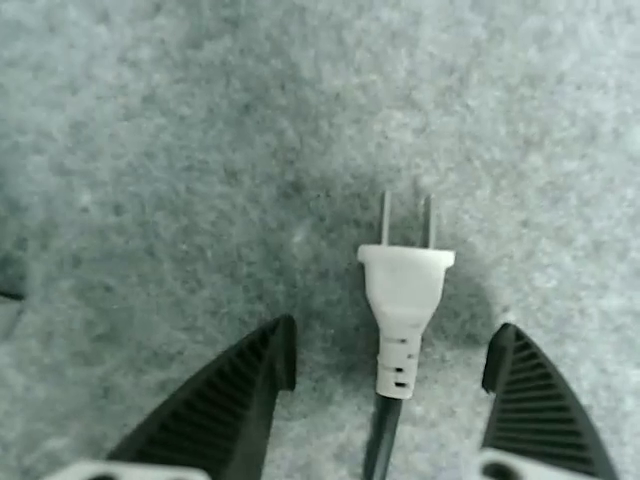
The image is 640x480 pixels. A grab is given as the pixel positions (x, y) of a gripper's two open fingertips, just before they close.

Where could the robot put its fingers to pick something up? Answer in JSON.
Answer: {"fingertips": [[303, 299], [483, 319]]}

